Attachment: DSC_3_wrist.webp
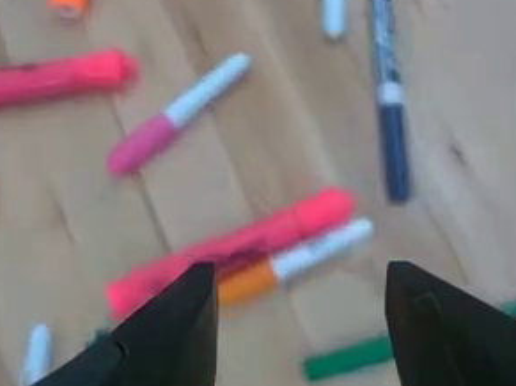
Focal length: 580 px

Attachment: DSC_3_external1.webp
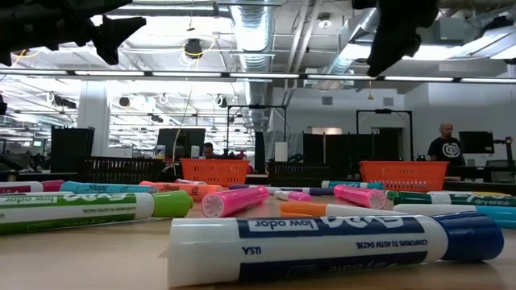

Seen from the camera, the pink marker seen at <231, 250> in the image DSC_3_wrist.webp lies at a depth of 26.4 centimetres.
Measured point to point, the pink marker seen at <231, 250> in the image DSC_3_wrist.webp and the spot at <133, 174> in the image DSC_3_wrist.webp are 6.7 centimetres apart.
